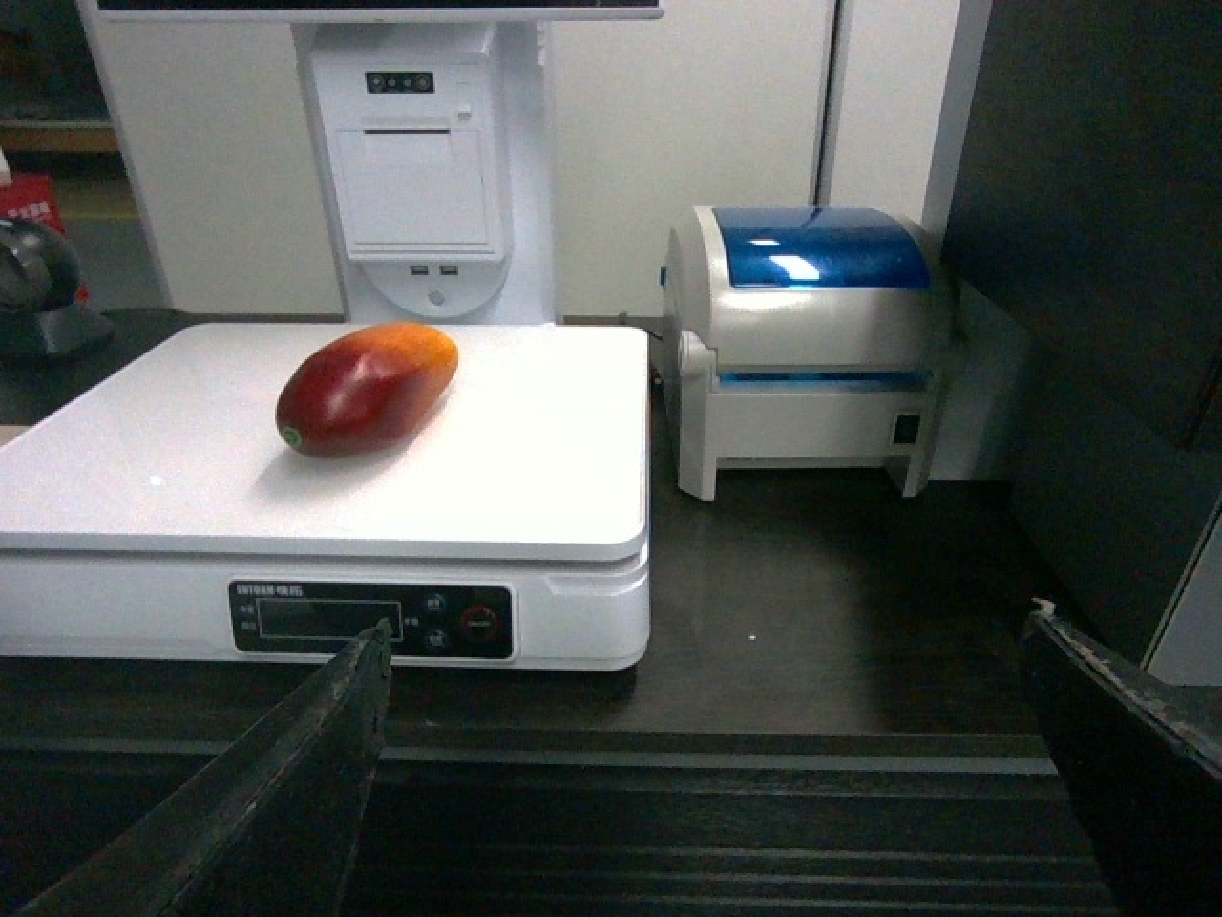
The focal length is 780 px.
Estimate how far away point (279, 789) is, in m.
0.074
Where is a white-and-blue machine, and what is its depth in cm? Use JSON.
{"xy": [810, 346], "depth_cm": 48.1}
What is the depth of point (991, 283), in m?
0.428
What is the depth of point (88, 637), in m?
0.366
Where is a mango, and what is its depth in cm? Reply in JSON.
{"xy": [367, 390], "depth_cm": 37.8}
